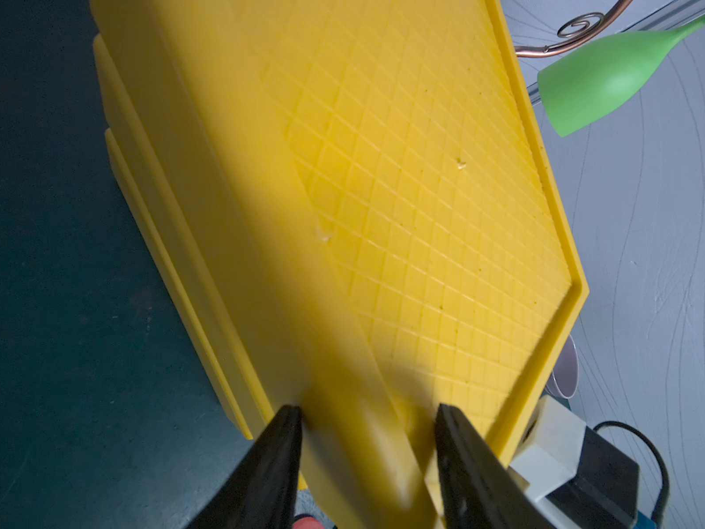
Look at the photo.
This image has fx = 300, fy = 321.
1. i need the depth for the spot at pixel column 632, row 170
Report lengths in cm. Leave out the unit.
52.6
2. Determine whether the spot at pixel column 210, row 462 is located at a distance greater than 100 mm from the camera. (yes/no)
yes
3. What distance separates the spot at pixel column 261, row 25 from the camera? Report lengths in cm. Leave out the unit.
7.1
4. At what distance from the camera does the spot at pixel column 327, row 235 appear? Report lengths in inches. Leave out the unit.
2.9
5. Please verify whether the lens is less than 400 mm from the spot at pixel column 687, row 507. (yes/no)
no
